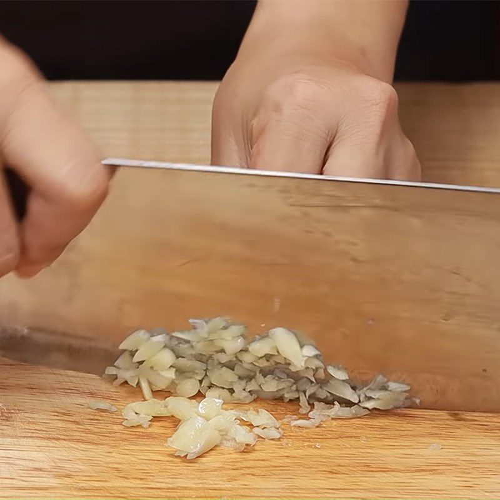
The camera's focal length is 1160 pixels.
In real life, the pile of minced garlic at [236, 382] is about 113 mm long.
Edge to edge, the chopped garlic piece at [194, 437] spans 18 mm.
The chopped garlic piece at [194, 437] and the pile of minced garlic at [236, 382] are 34 mm apart.
